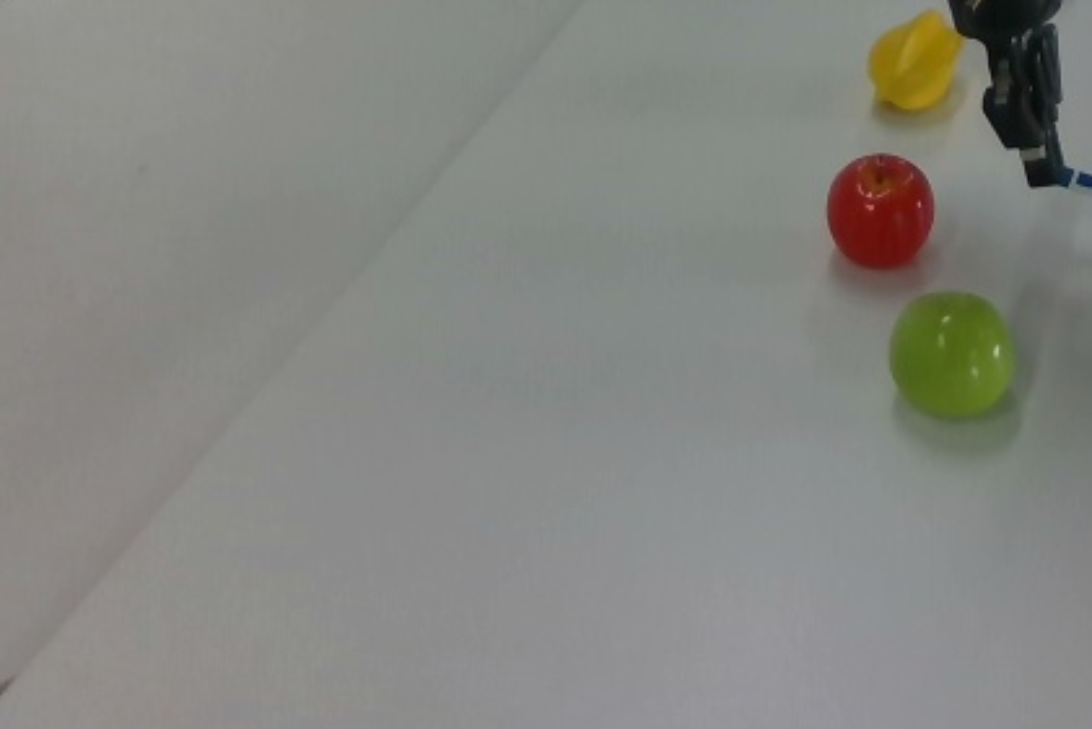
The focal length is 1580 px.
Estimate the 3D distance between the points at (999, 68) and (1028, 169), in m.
0.089
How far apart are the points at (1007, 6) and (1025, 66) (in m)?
0.048
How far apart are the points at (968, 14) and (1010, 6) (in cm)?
3.0
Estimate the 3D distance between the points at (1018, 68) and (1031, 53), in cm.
2.5
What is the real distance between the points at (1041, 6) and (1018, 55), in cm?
3.6
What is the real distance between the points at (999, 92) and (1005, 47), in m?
0.030
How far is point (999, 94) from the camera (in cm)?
106.7
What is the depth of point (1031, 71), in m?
1.090
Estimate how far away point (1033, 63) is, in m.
1.087
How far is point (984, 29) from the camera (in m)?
1.070
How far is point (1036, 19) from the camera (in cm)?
106.2
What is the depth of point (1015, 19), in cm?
106.0
